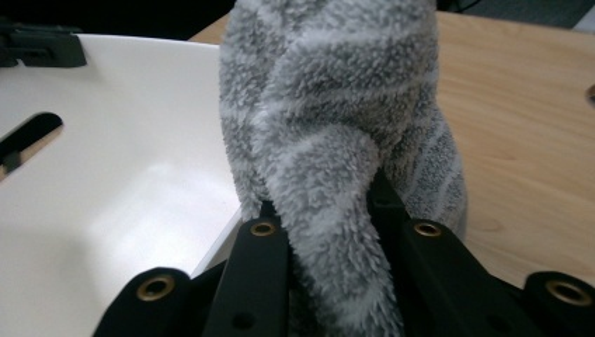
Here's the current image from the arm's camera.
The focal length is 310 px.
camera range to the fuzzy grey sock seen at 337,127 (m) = 0.08
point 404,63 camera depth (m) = 0.08
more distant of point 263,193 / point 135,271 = point 135,271
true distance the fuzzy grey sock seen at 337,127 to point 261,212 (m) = 0.03
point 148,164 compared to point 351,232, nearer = point 351,232
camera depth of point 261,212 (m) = 0.09
